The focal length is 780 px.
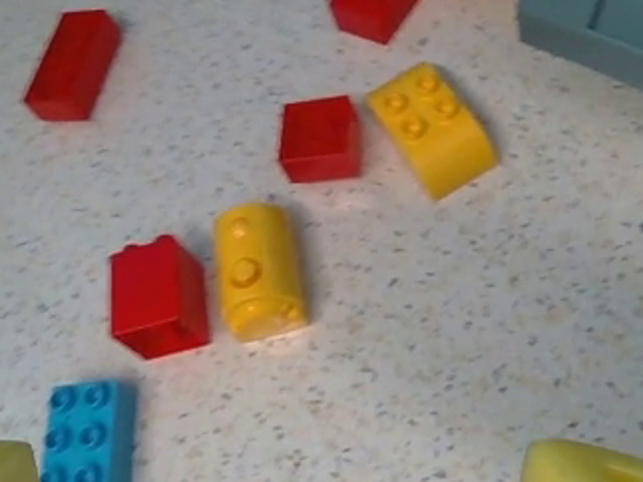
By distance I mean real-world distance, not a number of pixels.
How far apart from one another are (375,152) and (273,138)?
5.2cm

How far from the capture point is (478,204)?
1.072ft

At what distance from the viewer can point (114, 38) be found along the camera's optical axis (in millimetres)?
430

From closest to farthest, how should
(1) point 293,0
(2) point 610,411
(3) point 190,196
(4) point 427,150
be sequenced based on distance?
1. (2) point 610,411
2. (4) point 427,150
3. (3) point 190,196
4. (1) point 293,0

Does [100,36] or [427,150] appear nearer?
[427,150]

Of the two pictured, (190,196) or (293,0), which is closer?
(190,196)

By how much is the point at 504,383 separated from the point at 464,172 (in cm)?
8.8

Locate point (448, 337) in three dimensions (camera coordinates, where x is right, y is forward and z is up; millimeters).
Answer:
(48, 305, -36)

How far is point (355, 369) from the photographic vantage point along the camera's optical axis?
310 millimetres

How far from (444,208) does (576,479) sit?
253mm

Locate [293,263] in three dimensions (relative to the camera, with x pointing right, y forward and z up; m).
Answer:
(-0.012, 0.323, -0.009)

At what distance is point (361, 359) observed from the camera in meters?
0.312

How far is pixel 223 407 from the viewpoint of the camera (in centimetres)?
31.9

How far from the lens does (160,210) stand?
374mm

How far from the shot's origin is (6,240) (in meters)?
0.396

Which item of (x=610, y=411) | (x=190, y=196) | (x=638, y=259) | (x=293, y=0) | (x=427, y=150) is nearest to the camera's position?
(x=610, y=411)

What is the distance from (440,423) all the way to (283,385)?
0.209 feet

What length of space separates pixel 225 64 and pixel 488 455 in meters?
0.235

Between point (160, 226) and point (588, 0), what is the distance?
0.689ft

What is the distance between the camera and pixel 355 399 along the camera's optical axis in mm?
305

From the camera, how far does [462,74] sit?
14.10 inches

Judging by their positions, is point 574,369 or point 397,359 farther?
point 397,359

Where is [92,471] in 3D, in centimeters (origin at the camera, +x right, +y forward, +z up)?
(-8.8, 29.8, -8.8)
